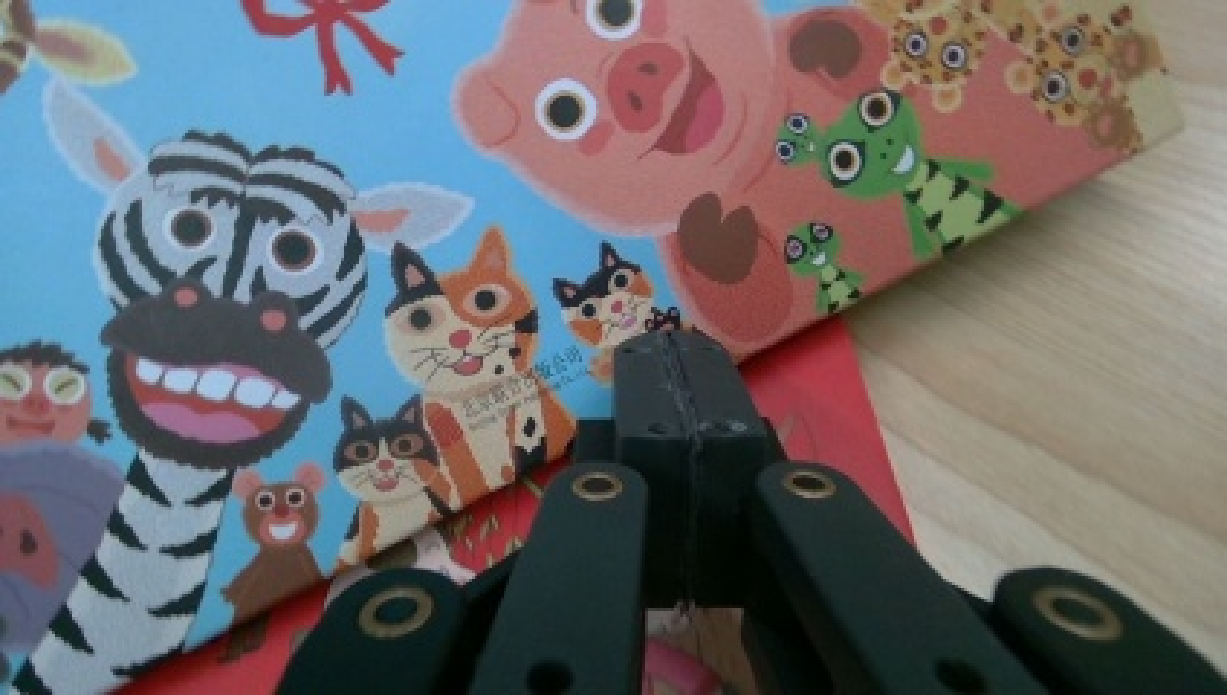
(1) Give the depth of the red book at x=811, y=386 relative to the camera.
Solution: 11cm
